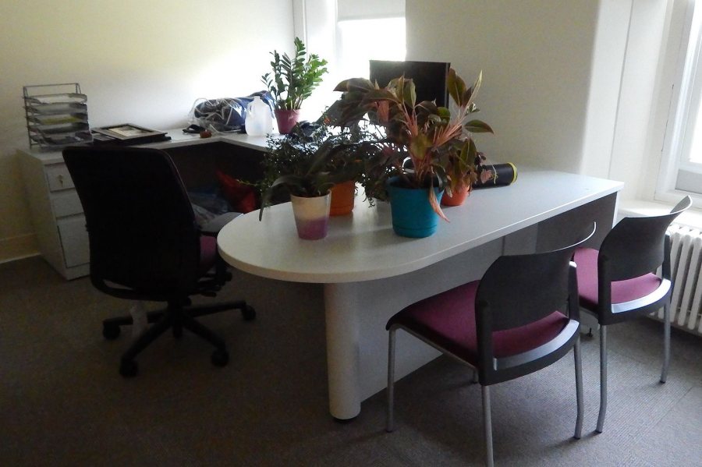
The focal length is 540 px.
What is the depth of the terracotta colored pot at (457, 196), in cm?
199.9
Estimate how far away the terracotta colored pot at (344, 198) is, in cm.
189.5
